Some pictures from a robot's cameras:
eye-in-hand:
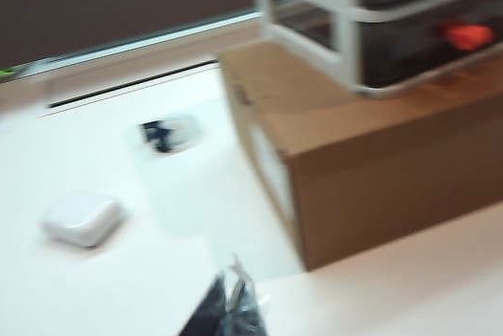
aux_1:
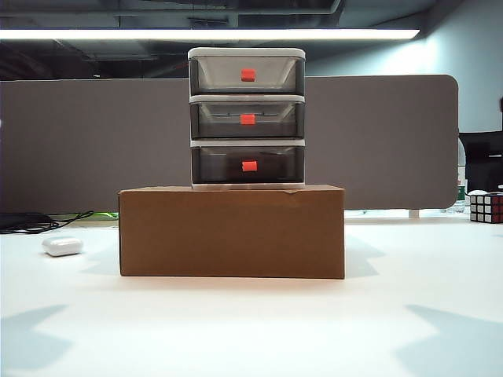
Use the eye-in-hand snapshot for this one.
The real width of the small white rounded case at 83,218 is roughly 5.1 cm.
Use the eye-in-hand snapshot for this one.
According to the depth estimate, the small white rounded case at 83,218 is 30.9 cm from the camera.
